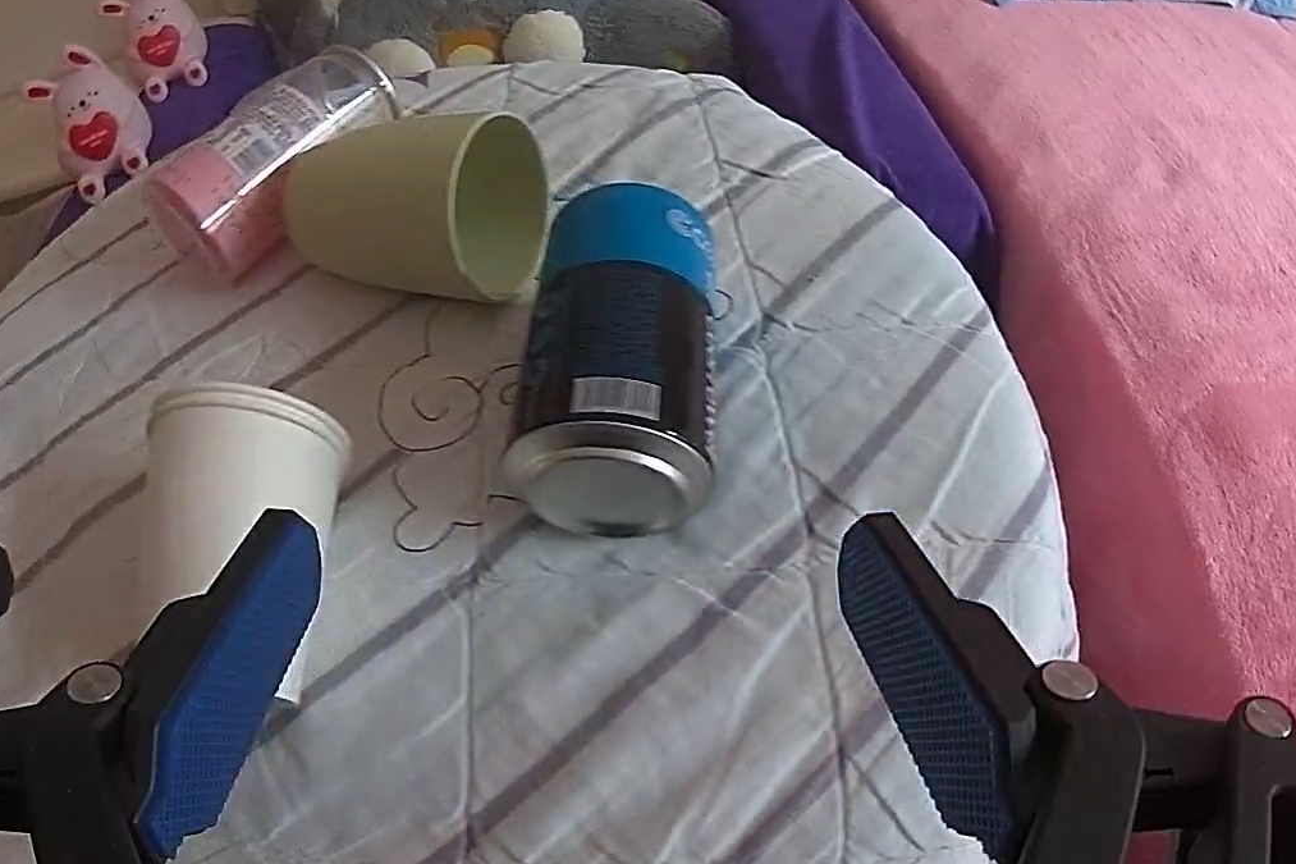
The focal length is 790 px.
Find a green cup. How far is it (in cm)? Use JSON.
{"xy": [430, 206], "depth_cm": 29.4}
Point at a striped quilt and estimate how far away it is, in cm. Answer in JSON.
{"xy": [592, 818], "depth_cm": 19.1}
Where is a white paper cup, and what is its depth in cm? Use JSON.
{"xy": [230, 448], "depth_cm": 22.7}
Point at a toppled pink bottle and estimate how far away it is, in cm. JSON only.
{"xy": [216, 195], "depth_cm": 34.2}
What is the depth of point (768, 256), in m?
0.336
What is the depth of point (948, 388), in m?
0.275
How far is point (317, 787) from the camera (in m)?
0.205
